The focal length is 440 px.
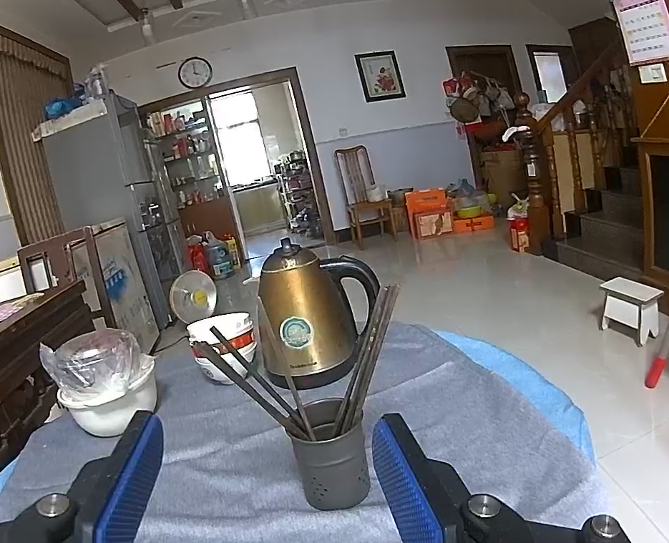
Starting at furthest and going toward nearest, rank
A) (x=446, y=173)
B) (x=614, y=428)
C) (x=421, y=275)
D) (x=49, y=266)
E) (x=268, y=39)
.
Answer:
1. (x=446, y=173)
2. (x=268, y=39)
3. (x=421, y=275)
4. (x=49, y=266)
5. (x=614, y=428)

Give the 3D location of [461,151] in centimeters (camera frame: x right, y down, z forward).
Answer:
(151.6, -140.9, 491.3)

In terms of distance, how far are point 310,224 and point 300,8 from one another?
99.83 inches

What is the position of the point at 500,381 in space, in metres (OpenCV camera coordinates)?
(0.233, 0.146, 0.564)

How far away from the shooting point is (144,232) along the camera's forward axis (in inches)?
113.68

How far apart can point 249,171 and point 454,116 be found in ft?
8.140

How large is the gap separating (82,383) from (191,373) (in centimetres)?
26.0

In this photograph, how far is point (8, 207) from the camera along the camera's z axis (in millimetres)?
2128

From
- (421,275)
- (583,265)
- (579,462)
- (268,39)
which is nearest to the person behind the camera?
(579,462)

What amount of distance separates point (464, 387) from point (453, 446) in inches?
5.15

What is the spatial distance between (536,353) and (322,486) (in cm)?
166.2

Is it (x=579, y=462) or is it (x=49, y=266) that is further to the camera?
(x=49, y=266)

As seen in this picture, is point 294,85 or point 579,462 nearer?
point 579,462

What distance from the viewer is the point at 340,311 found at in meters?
0.708

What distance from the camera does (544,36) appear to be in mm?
4699

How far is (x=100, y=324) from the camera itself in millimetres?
1635

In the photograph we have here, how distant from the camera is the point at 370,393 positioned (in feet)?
2.119

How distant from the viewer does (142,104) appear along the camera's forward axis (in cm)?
430.1

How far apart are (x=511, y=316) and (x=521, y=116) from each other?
162.5 cm

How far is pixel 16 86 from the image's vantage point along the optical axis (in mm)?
2356

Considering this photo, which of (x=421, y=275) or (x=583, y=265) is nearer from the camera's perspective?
(x=583, y=265)

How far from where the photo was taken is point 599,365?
1570mm

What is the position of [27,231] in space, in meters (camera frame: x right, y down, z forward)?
(-1.934, -0.294, 2.305)
